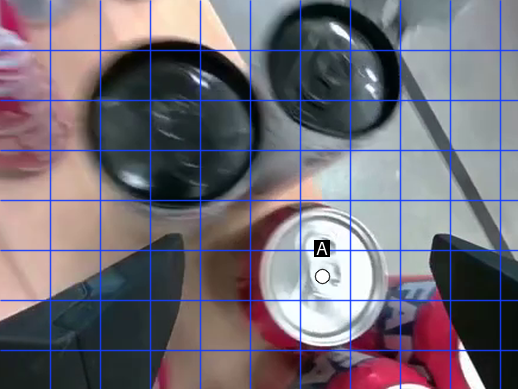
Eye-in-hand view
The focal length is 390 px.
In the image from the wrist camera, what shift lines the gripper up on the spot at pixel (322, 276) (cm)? 0.6 centimeters to the right / 3.2 centimeters down
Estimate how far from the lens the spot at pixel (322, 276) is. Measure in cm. 15.6 centimeters
